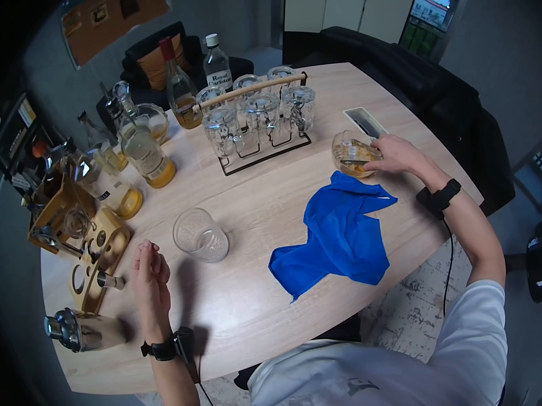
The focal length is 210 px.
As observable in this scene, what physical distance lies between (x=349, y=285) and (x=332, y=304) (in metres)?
0.049

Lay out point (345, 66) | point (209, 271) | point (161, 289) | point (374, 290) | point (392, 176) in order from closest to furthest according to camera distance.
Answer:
1. point (161, 289)
2. point (374, 290)
3. point (209, 271)
4. point (392, 176)
5. point (345, 66)

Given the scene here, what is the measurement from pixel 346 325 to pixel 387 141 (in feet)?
1.488

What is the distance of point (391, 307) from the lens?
96.7cm

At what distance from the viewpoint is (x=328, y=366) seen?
31.0 cm

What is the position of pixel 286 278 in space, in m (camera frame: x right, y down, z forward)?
(0.025, 0.139, 0.366)

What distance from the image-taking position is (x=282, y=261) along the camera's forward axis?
0.376m

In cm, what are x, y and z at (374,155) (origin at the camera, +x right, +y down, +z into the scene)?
(25.4, -12.2, 46.7)

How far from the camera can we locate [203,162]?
0.523 metres

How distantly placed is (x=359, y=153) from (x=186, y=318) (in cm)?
54.1

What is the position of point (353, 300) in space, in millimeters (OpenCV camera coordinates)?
(150, 184, 339)

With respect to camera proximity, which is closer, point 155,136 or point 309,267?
point 309,267

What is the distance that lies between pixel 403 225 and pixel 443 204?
140mm

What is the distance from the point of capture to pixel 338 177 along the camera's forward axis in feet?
1.413

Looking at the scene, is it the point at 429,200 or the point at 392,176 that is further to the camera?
the point at 392,176

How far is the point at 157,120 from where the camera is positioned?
52.0cm

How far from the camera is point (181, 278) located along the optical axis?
38.8cm

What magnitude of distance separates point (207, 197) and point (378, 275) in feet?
1.285

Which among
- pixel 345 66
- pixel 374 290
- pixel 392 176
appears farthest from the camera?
pixel 345 66

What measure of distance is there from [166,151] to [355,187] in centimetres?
52.8

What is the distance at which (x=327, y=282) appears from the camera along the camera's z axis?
359mm

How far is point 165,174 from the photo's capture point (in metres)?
0.477

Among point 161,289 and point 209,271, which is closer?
point 161,289
